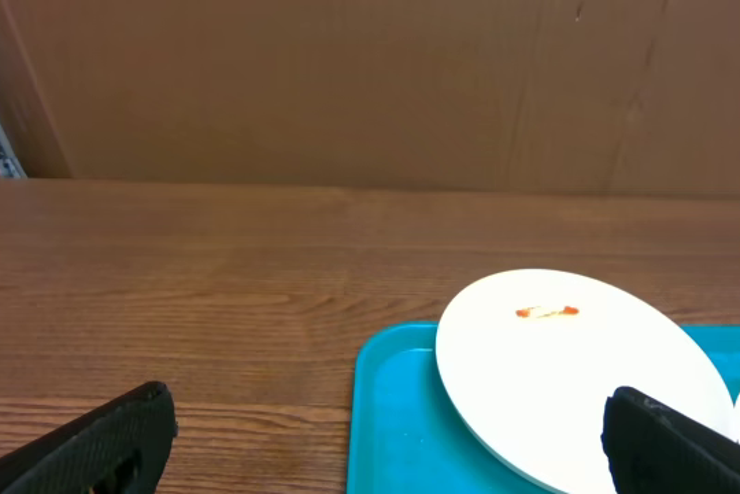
- I need the offset from my fingertips to the tray at x=417, y=453 along my own left/right, up/down and forward/back axes.
- Head 0.02 m right, 0.16 m down and 0.11 m forward.
- Would the gripper still be short of the plate at x=532, y=369 after advancing 0.07 m in the direction it points? Write 1 for yes and 0 for no.
- 1
- Is the gripper more to the left than the plate at x=532, y=369 is? Write 1 for yes and 0 for no.
- 1
